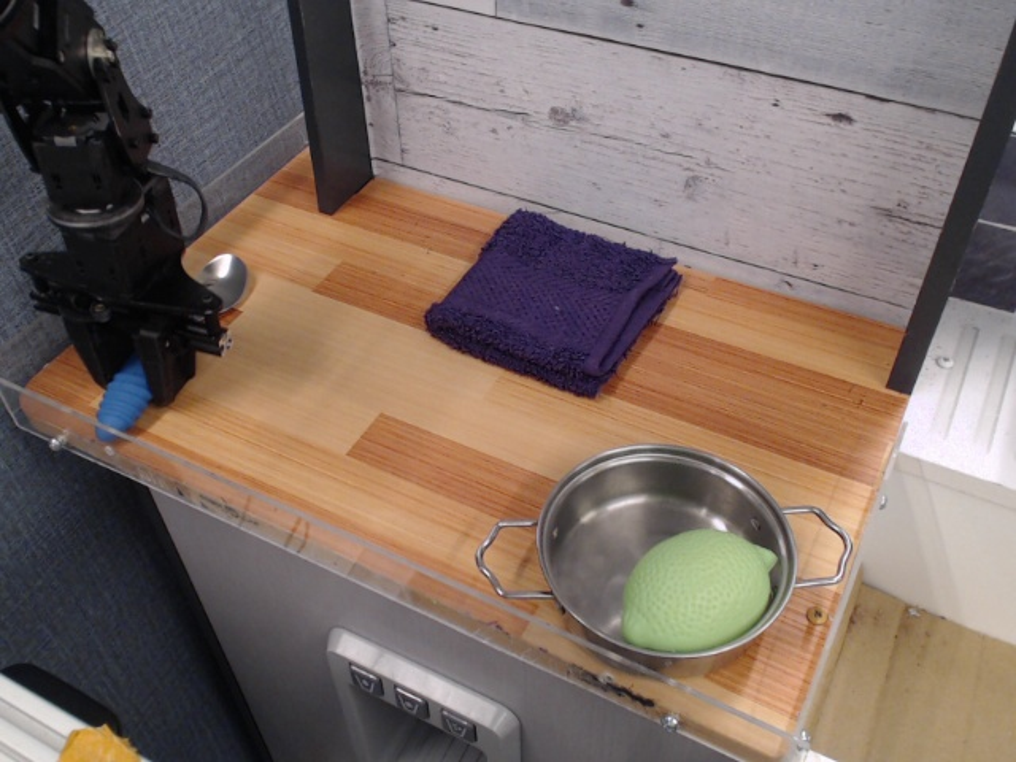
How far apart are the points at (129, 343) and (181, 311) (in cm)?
7.4
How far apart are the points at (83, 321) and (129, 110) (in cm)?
10.9
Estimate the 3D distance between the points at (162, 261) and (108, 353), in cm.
6.1
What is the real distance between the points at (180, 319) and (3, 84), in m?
0.12
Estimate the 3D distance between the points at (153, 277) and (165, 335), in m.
0.03
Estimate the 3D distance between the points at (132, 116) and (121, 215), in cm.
4.1
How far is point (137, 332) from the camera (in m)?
0.46
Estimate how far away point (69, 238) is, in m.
0.42
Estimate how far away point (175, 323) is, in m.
0.45
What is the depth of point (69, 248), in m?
0.43
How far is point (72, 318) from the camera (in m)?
0.45
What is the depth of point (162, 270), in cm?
45.4
